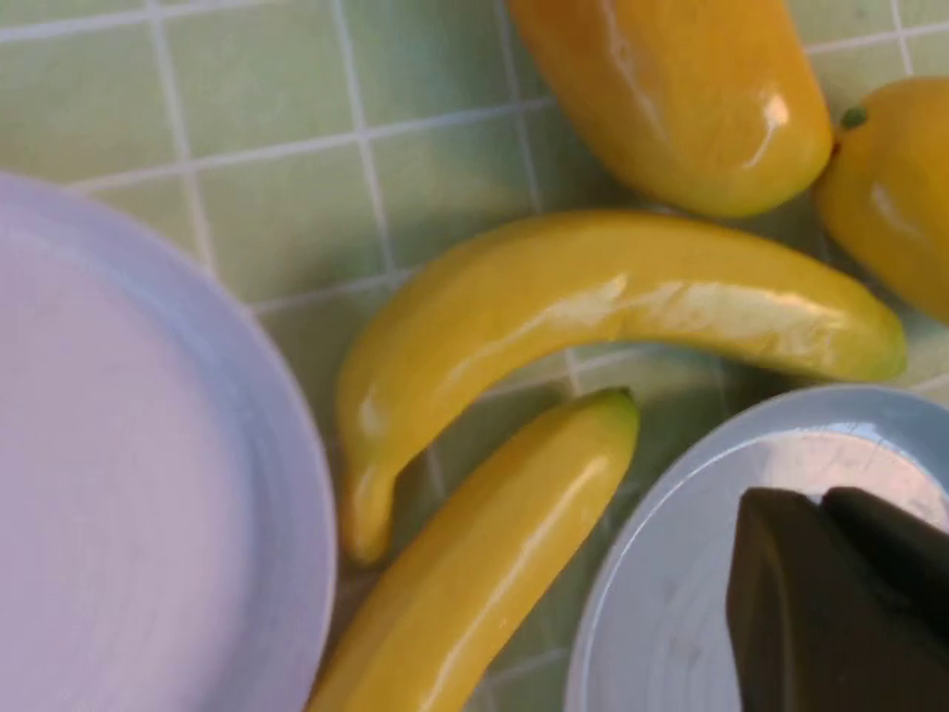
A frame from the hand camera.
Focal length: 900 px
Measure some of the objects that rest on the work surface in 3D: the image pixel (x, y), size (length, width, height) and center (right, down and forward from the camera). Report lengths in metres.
1. yellow banana: [506, 298]; [0.170, 0.071, 0.037]; [0.039, -0.005, 0.252] m

